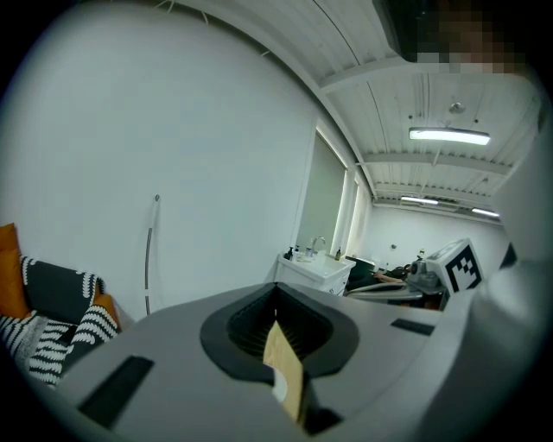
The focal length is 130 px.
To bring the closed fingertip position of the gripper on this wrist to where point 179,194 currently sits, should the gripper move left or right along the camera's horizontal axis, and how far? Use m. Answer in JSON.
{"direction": "left", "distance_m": 0.512}

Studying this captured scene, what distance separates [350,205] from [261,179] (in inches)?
77.21

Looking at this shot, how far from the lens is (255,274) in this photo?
1.02 metres

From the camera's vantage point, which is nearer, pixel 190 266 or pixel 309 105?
pixel 190 266

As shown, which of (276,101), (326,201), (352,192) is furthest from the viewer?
(352,192)

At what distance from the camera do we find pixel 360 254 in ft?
12.59

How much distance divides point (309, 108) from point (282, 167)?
2.832ft

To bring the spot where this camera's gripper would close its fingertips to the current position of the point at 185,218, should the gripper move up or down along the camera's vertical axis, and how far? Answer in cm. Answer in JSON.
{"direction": "up", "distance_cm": 7.1}

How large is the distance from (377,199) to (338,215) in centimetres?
287.3

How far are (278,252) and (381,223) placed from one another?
14.415ft

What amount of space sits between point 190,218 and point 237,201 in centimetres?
30.4

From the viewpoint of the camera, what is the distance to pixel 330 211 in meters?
1.90

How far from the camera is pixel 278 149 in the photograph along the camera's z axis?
968 mm

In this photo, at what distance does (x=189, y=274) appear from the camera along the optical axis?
2.226ft

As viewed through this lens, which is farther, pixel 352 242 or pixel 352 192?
pixel 352 242

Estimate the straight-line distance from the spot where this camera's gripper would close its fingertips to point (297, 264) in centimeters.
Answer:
96.8

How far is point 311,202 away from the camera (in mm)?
1495

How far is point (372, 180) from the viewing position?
291.8cm

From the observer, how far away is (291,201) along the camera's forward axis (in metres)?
1.16

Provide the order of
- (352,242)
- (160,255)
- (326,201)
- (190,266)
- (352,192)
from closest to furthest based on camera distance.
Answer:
(160,255)
(190,266)
(326,201)
(352,192)
(352,242)

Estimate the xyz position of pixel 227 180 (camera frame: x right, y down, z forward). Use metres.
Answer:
(-0.292, -0.252, 0.753)

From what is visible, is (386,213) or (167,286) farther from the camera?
(386,213)

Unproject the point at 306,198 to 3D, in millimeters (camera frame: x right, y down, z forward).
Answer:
(341, -255, 1410)

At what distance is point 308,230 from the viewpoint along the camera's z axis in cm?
153.4

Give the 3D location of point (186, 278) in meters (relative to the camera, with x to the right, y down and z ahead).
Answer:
(-0.539, 0.342, 0.665)

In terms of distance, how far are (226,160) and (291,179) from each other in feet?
1.93

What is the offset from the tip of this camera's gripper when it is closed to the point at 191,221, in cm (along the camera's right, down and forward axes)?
(-47.5, -5.7, 54.4)
